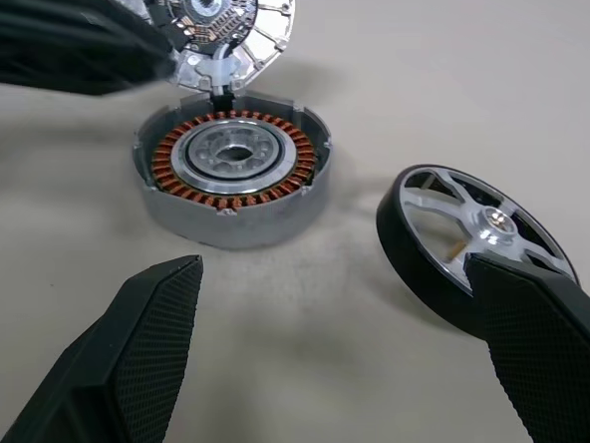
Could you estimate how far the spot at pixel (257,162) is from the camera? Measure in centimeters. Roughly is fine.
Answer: Estimated at 18 cm.
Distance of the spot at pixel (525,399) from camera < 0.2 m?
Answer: yep
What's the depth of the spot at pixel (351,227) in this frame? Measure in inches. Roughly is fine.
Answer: Close to 7 in.
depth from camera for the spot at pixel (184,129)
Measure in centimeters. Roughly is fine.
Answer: Looks like 20 cm.
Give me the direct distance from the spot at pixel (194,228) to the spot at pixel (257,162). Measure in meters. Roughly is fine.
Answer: Best guess: 0.04 m.
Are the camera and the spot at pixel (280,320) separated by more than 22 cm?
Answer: nope
